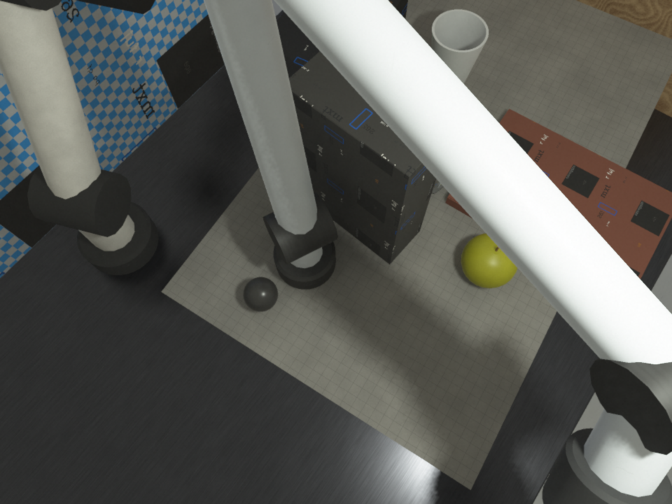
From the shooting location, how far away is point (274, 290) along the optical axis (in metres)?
0.604

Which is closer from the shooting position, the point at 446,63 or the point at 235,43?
the point at 235,43

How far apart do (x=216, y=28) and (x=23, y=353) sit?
464 mm

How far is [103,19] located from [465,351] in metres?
0.705

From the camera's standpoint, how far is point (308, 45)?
65.5 cm

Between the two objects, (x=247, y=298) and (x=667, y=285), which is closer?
(x=247, y=298)

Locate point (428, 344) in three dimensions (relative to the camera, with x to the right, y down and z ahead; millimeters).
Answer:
(104, 105, 609)

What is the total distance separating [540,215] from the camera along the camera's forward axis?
263 mm

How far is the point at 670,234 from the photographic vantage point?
2.164 ft

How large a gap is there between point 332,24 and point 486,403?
45.4 centimetres

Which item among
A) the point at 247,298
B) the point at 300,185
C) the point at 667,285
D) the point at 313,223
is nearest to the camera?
the point at 300,185

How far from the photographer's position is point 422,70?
261 mm

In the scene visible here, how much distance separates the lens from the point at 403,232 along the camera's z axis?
1.930 feet

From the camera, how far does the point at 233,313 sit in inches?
24.65

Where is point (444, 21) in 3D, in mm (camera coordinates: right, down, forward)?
(143, -303, 706)

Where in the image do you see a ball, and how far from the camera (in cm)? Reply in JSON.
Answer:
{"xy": [260, 294], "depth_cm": 59.4}

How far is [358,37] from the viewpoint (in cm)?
26.1

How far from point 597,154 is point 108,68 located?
74.3 cm

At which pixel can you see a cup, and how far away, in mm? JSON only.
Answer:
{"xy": [459, 38], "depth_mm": 731}
